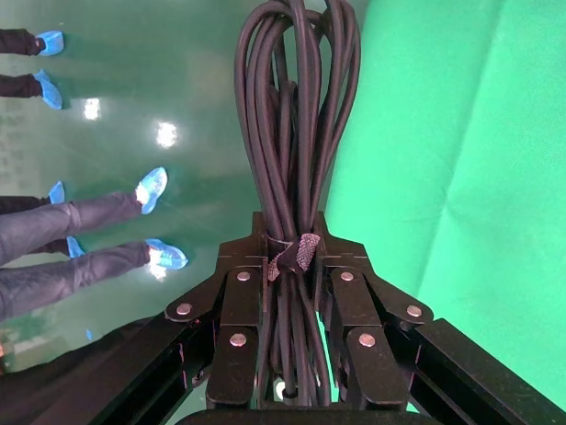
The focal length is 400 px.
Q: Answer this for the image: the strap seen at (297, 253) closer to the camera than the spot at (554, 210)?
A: Yes.
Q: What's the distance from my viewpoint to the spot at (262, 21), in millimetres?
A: 138 mm.
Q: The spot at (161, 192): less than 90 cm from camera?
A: No.
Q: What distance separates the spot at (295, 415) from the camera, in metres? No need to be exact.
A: 0.07 m.
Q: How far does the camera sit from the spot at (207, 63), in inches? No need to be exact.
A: 51 in.
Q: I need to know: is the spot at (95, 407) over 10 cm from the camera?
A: No.
